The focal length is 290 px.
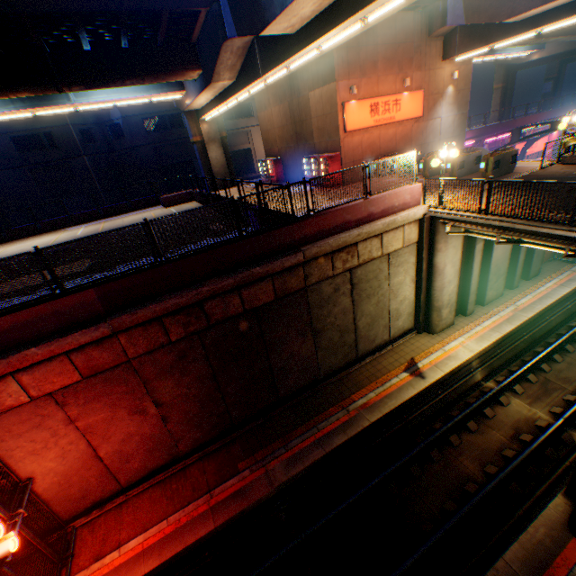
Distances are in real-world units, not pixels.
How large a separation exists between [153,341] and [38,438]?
3944 millimetres

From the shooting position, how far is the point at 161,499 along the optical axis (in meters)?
9.54

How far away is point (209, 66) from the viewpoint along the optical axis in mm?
15352

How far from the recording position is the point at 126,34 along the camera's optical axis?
13.5 m

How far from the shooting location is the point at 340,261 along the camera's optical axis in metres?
10.8

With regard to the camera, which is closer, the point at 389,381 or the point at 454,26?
the point at 389,381

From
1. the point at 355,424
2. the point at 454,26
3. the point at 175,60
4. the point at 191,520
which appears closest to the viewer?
the point at 191,520

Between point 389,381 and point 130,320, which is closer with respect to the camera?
point 130,320

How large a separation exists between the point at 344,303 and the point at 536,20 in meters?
18.3

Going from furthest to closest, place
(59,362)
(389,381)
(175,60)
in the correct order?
(175,60), (389,381), (59,362)

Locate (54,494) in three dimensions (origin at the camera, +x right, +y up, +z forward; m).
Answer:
(-7.06, -6.25, 8.71)

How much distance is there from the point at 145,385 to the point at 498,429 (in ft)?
41.6

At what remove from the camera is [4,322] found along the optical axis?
271 inches

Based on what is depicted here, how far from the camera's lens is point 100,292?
7598mm

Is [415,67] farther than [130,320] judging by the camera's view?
Yes

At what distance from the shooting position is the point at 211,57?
1471 centimetres

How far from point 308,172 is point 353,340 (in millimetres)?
13936

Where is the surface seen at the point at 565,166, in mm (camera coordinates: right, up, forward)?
(13339, 5859, 13836)

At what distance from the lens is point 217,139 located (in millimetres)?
26891

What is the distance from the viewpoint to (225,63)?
47.7ft

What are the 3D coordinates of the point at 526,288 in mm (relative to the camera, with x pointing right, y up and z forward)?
(13406, -25, 16219)

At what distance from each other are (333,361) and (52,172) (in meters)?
36.5

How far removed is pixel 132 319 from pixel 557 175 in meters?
17.6
